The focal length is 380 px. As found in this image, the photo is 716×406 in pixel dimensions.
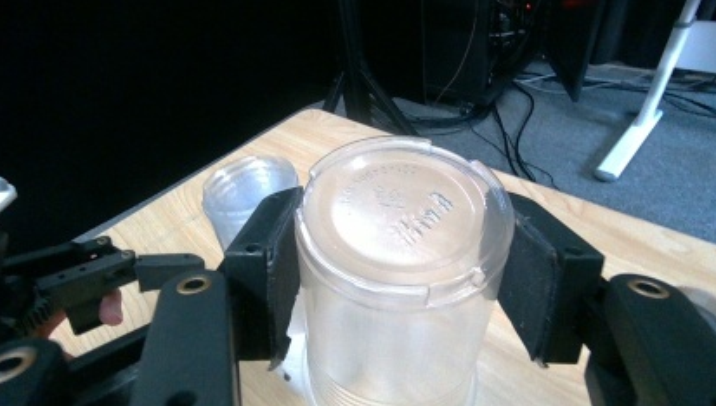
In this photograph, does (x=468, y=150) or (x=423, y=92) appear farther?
(x=423, y=92)

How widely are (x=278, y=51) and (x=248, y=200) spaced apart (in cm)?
147.5

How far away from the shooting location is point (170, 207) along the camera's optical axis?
49.1 cm

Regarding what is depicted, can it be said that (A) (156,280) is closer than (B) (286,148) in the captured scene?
Yes

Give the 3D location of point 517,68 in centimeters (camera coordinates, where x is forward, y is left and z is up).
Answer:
(171.4, -72.8, 61.5)

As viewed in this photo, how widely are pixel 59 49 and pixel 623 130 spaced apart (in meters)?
1.902

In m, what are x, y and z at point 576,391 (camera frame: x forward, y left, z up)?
(0.266, -0.155, -0.133)

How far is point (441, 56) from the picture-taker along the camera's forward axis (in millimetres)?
1495

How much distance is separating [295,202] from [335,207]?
0.038ft

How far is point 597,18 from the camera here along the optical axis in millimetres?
1276

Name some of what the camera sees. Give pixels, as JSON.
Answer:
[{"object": "single clear cup", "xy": [406, 254]}]

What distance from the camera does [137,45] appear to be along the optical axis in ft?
3.721

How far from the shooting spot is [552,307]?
0.074 metres

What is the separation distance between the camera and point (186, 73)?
128.5cm

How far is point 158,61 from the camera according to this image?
119.9cm

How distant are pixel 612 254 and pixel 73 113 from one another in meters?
1.345

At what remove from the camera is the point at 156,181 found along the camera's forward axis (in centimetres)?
138.4
